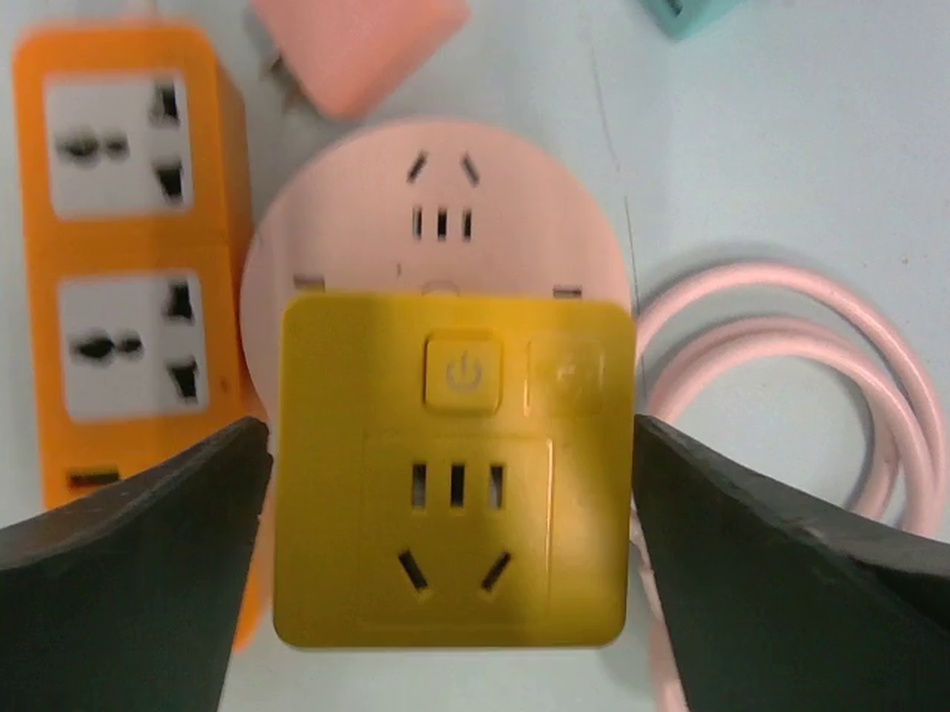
Printing this photo line by line beginning at the top, would the pink charger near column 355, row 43 start printing later than the round pink socket?
A. no
B. yes
Answer:
A. no
Using top-left origin pixel coordinates, which of the pink charger or the round pink socket has the maximum vertical coordinate?
A. the pink charger
B. the round pink socket
Answer:
B. the round pink socket
